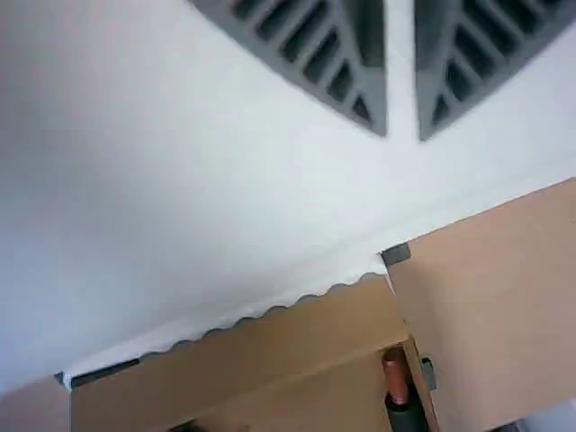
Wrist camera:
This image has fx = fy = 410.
i need the depth for pixel (x=572, y=322)
Use m. 0.268
